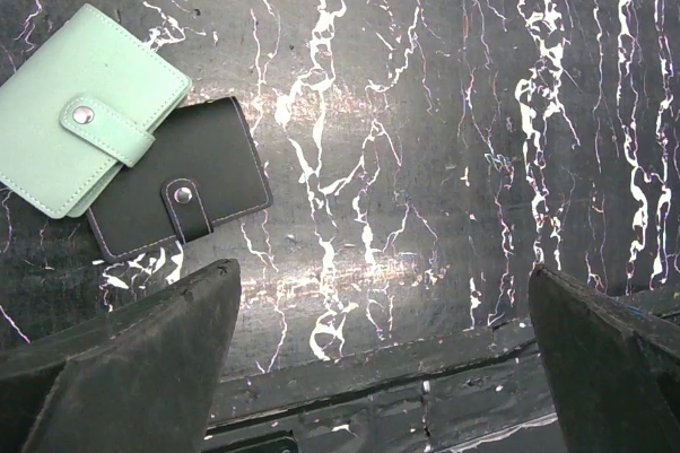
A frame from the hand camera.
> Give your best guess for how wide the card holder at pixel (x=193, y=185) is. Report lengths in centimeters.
I'd say 6.4 centimeters.
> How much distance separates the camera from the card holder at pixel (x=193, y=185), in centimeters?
Its depth is about 29.5 centimeters.
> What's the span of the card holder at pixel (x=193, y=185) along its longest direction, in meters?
0.103 meters end to end.
